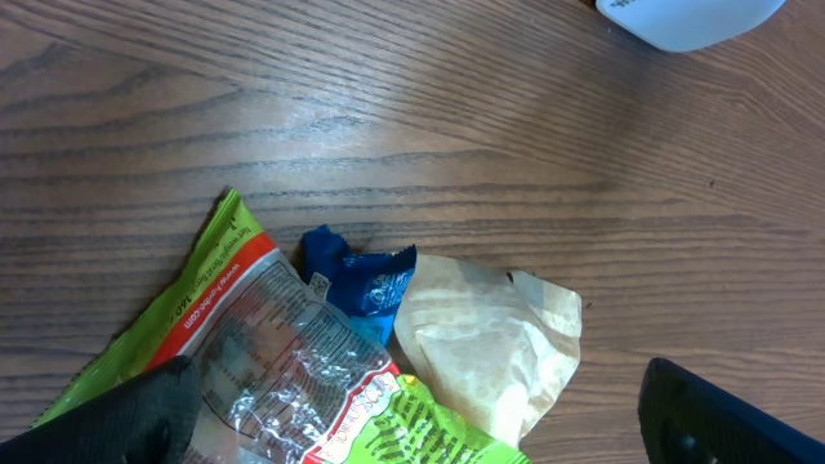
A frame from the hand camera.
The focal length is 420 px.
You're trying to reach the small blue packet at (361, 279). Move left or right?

Left.

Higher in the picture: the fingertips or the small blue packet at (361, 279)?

The small blue packet at (361, 279).

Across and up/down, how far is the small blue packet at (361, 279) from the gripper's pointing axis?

0.022 meters left / 0.026 meters down.

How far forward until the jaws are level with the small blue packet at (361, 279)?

0.084 meters.

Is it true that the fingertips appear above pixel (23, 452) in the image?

Yes.

